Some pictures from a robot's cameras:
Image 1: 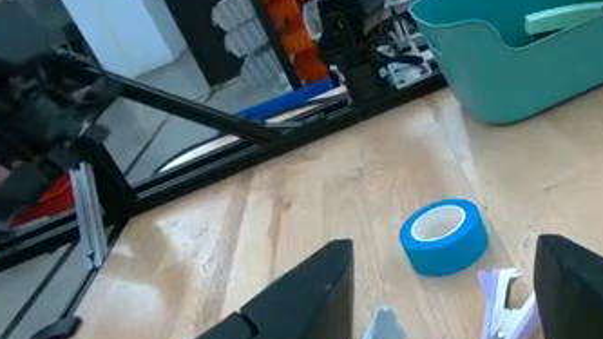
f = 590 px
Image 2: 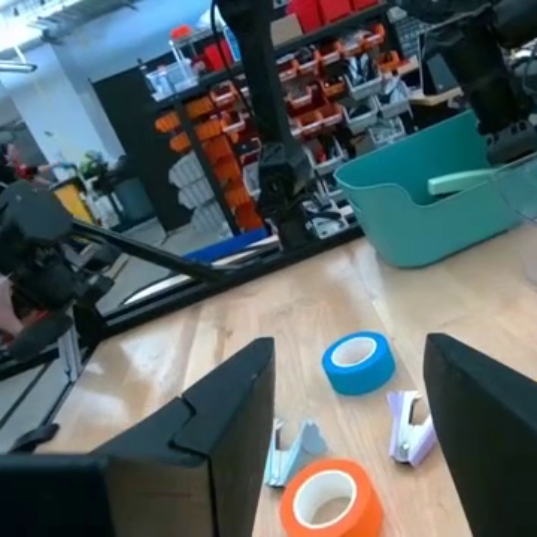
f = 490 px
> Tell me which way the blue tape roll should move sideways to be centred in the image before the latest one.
Left
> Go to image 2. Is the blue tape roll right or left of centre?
Right
